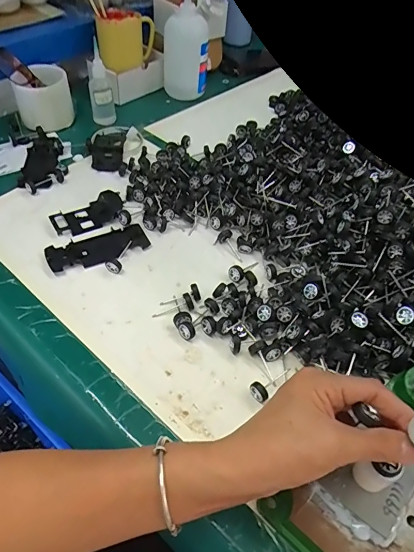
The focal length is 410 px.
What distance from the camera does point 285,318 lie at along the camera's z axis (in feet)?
1.408

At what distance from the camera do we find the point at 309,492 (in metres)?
0.308

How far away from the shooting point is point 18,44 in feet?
2.252

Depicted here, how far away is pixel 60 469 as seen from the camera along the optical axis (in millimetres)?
261

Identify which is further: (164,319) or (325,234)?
(325,234)

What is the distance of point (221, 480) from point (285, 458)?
1.65 inches

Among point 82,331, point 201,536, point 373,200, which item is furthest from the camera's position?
point 373,200

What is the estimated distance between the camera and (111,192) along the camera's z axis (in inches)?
21.98

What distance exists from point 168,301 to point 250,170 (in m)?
0.227

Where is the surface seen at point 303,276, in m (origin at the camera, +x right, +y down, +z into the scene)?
(0.116, 0.001, 0.495)

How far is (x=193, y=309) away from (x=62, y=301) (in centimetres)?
14.7

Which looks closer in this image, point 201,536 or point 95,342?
point 201,536

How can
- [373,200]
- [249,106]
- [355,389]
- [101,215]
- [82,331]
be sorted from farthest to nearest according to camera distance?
[249,106], [101,215], [373,200], [82,331], [355,389]

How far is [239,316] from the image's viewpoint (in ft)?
1.435

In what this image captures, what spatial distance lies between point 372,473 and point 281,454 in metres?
0.113

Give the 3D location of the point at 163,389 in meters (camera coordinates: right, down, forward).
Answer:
(-0.043, 0.112, 0.390)

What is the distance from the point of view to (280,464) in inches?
9.65

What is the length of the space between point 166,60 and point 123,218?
1.293 ft

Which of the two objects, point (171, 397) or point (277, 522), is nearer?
point (277, 522)

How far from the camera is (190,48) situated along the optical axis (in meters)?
0.734

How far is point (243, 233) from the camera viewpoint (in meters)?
0.536

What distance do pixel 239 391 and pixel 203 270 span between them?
0.161 m

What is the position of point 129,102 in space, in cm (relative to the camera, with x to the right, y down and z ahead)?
(-14.6, -32.8, 78.2)
